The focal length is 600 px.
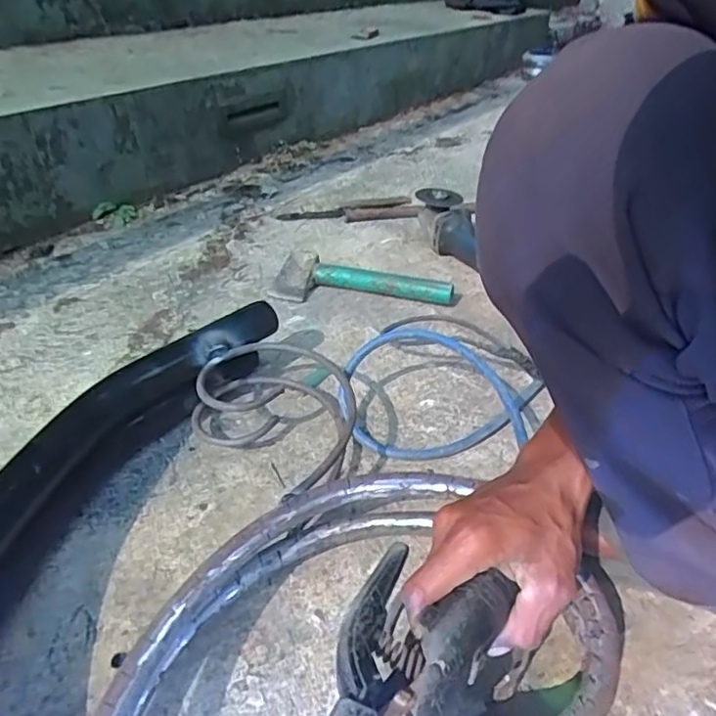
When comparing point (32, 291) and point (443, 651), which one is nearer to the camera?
point (443, 651)

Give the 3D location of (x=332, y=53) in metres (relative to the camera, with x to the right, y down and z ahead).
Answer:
(-0.069, -0.807, 1.597)

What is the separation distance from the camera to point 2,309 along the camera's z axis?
857 millimetres

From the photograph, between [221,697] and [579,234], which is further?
[221,697]

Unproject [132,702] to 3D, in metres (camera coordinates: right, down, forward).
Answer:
(-0.149, 0.229, 0.400)

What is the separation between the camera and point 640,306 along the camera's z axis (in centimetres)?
21.5

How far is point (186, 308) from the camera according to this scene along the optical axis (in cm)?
87.2

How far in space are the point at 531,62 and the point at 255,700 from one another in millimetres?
2777

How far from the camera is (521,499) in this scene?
35.8 cm

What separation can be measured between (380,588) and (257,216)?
960mm

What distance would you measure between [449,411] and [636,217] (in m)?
0.517

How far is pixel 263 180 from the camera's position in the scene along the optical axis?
1.361 meters

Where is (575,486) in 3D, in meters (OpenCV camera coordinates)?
(0.132, 0.078, 0.367)

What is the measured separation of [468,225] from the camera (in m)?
1.019

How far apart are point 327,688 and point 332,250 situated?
0.762m

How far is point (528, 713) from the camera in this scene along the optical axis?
0.426m

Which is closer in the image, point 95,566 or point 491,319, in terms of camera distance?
point 95,566

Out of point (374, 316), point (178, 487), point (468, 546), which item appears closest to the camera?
point (468, 546)

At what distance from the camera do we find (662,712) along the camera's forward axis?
428 millimetres

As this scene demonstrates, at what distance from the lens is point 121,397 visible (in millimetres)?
574

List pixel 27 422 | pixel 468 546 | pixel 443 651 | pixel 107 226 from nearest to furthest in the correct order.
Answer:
pixel 443 651 < pixel 468 546 < pixel 27 422 < pixel 107 226

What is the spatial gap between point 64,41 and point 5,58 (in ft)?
0.640

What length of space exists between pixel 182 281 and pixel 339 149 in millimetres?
837
